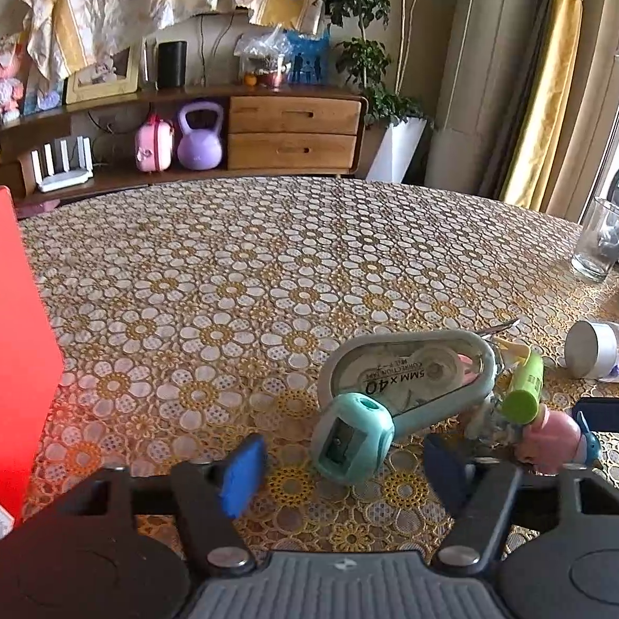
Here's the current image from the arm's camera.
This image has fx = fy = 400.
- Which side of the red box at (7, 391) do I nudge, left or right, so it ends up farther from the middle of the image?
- right
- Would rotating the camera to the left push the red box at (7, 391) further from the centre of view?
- no
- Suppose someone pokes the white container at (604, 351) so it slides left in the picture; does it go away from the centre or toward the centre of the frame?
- toward the centre
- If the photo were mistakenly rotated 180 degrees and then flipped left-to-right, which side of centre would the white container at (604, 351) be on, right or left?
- right
